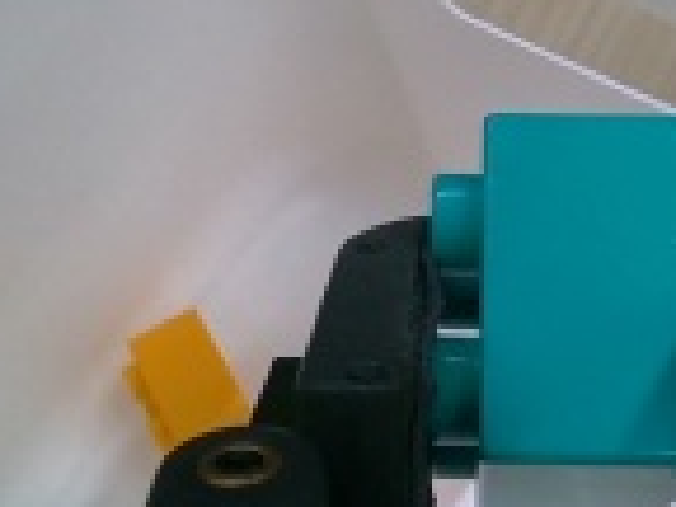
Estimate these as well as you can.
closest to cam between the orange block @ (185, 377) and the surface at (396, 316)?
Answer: The surface at (396, 316).
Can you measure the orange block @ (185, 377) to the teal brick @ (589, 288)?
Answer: ~174 mm.
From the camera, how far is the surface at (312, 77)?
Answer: ~275 mm.
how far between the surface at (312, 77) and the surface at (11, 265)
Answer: ~93 mm.
